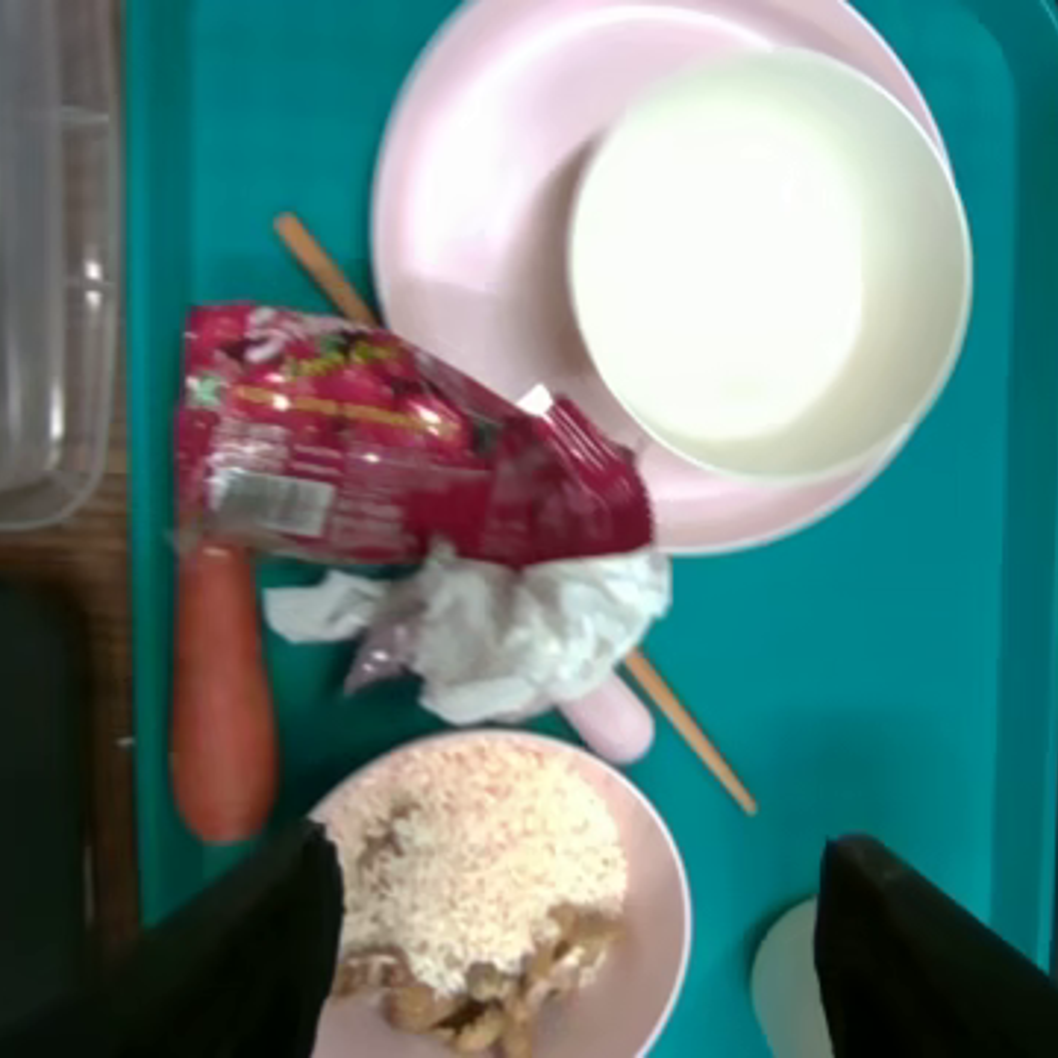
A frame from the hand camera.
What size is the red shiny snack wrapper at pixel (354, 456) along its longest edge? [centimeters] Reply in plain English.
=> around 13.0 cm
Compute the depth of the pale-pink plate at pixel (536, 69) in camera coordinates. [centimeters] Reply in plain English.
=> 28.4 cm or so.
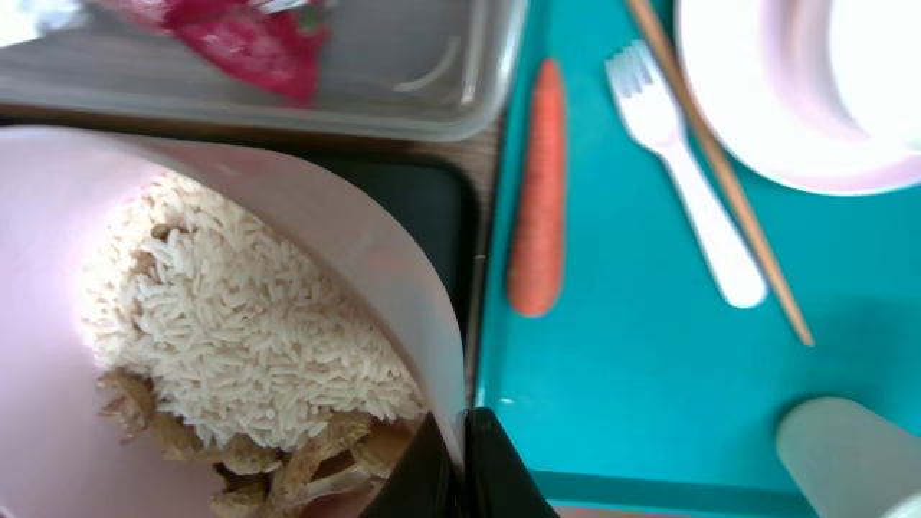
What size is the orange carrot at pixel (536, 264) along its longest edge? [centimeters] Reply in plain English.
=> around 12.9 cm
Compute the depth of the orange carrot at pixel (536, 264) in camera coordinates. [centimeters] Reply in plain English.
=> 23.8 cm or so.
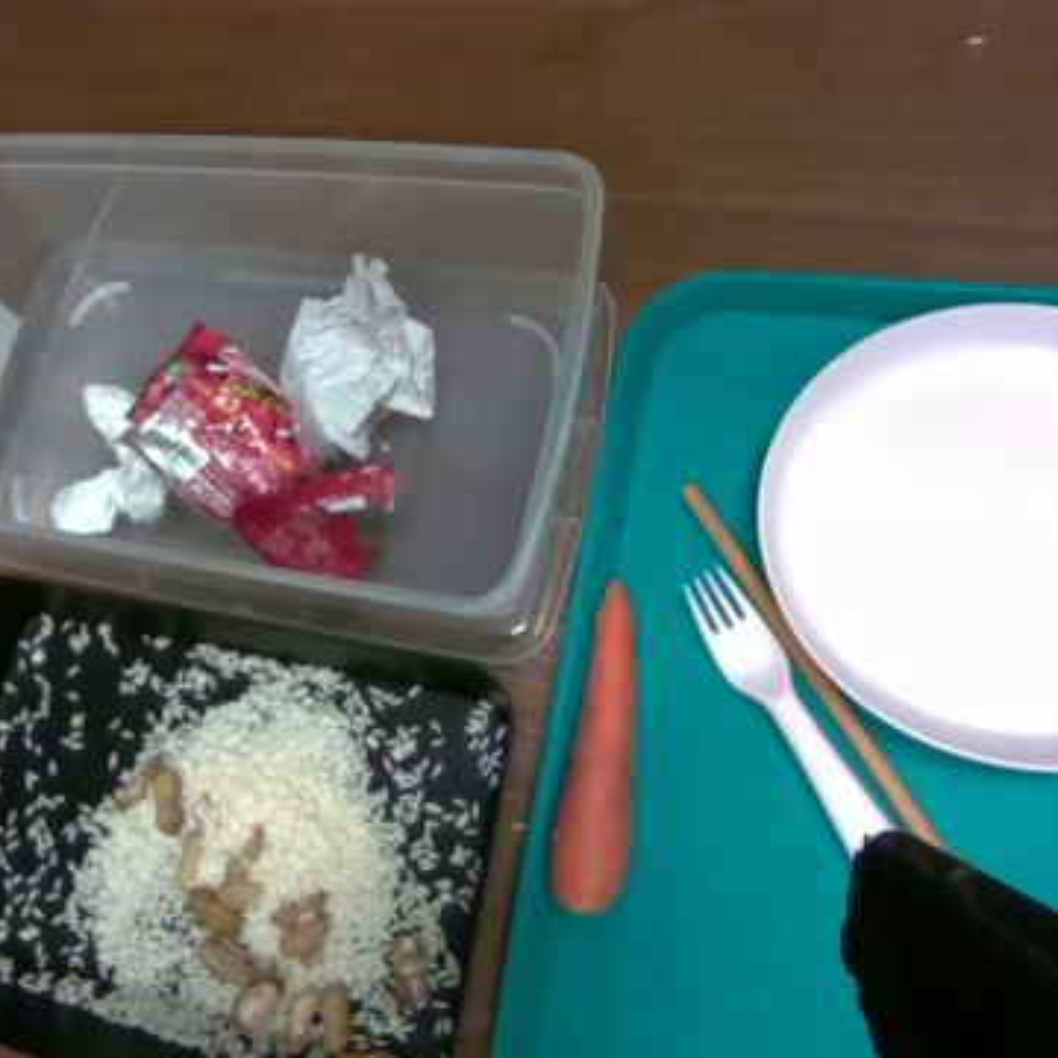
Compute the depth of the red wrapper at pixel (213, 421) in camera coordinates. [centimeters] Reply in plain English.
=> 42.3 cm or so.
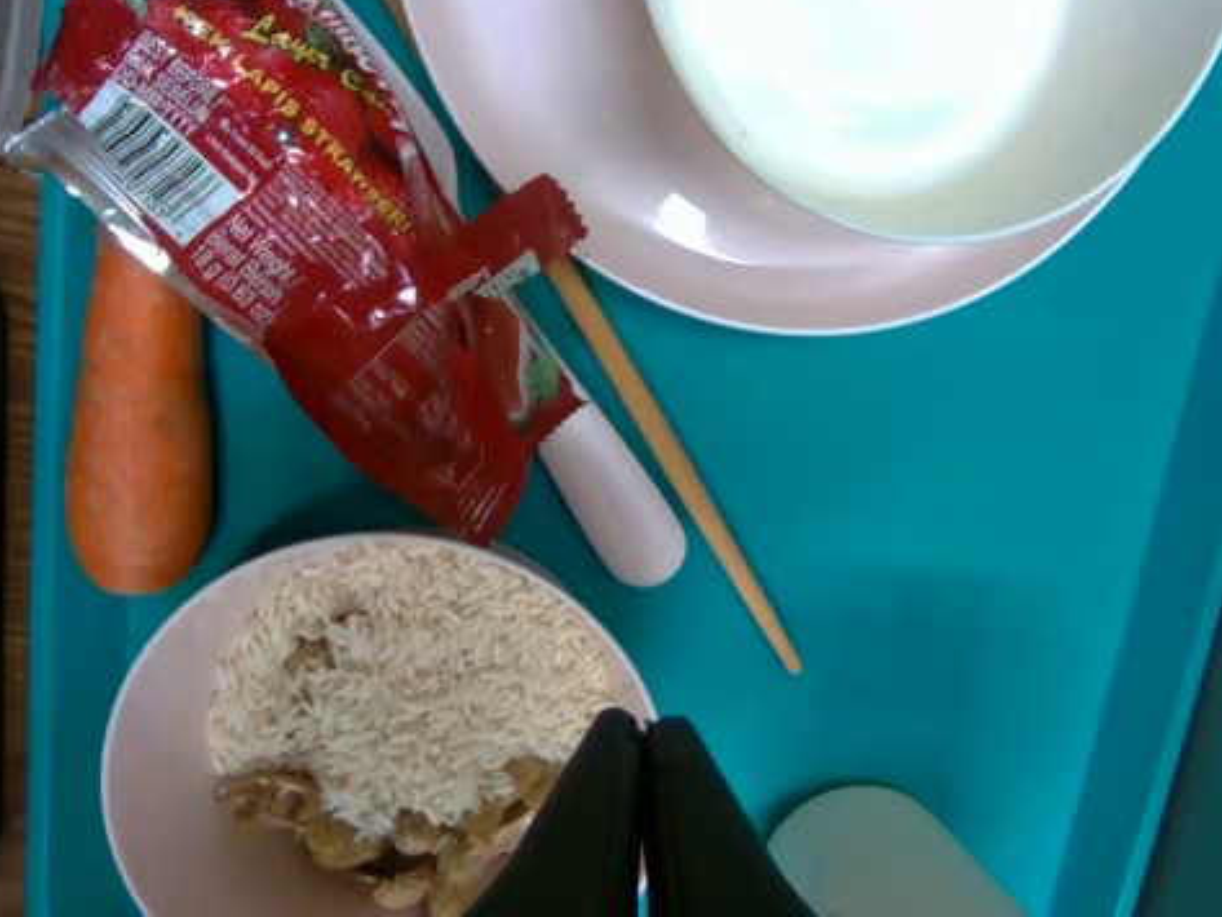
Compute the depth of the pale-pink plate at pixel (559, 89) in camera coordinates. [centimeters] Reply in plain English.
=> 19.1 cm or so.
